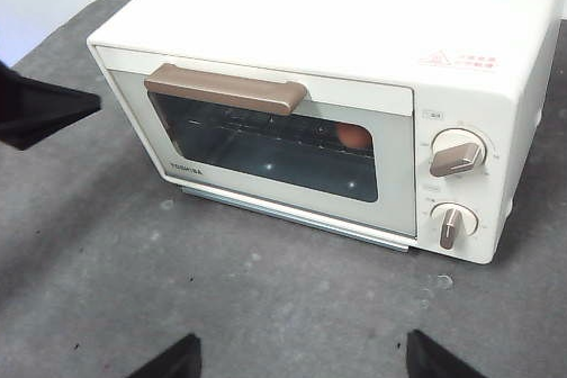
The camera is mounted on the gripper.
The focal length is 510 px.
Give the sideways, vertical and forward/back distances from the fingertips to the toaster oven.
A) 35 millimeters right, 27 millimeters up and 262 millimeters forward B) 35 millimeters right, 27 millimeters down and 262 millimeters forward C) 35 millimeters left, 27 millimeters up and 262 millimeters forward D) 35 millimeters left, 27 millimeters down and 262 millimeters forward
A
